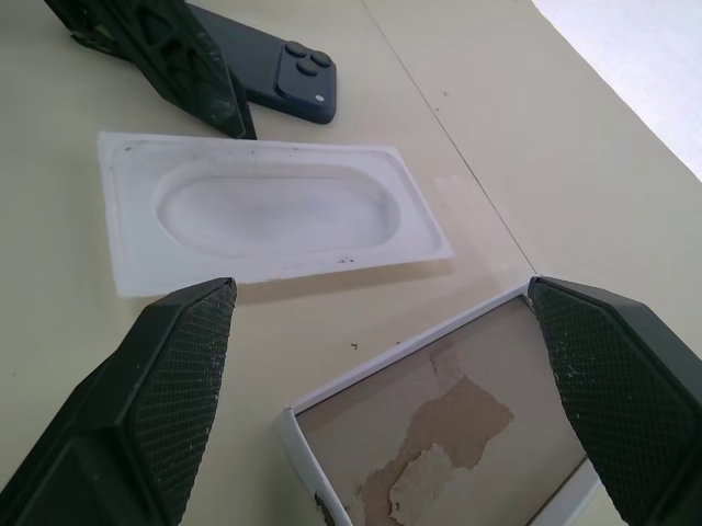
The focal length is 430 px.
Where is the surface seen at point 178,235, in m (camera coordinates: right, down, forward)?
(-0.073, -0.012, 0.189)

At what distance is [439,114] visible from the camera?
35.5cm

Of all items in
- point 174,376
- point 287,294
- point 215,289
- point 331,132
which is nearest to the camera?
point 174,376

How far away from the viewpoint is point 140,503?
6.0cm

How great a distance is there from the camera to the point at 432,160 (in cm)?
31.4

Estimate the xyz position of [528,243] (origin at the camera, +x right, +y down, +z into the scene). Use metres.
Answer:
(0.128, -0.013, 0.304)

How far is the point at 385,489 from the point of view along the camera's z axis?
15.6cm

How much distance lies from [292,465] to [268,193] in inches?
5.15

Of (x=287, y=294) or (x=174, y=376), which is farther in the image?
(x=287, y=294)

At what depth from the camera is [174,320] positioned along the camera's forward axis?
71 mm

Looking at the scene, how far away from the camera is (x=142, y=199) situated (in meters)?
0.186

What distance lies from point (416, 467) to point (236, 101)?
0.189 meters

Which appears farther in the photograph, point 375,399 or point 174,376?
point 375,399

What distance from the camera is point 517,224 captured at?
312 millimetres

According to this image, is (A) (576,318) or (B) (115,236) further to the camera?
(B) (115,236)

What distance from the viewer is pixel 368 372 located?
0.180 m

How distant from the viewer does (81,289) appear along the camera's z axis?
16.3 centimetres

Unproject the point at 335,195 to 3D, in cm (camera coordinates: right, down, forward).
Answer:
(-0.6, -3.8, 24.7)

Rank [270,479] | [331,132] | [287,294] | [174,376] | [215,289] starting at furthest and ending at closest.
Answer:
[331,132] > [287,294] > [270,479] > [215,289] > [174,376]

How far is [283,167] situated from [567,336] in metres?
0.181

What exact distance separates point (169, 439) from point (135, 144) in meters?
0.170

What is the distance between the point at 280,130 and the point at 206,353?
204mm

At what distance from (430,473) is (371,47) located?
13.31 inches
